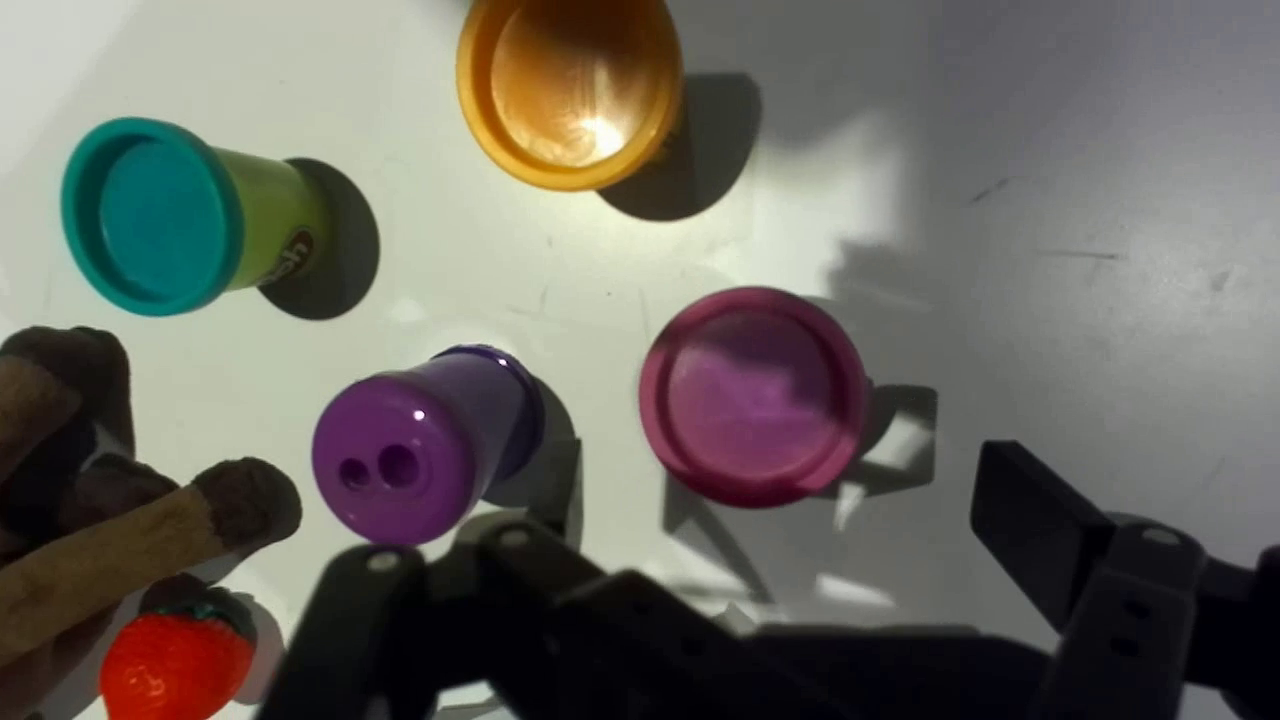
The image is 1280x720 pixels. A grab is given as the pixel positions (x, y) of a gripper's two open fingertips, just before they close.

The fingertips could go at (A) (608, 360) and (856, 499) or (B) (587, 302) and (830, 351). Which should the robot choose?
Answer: A

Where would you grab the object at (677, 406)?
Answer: [[628, 328], [894, 423]]

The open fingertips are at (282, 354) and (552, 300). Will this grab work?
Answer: No

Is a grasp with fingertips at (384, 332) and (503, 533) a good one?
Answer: Yes

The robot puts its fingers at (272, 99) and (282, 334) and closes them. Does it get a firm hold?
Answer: Yes

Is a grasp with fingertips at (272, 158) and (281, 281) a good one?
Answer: No

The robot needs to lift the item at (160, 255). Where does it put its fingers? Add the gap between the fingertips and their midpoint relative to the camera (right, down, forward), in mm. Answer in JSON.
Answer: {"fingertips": [[216, 91], [242, 342]], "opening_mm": 73, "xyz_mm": [-123, -43, 218]}

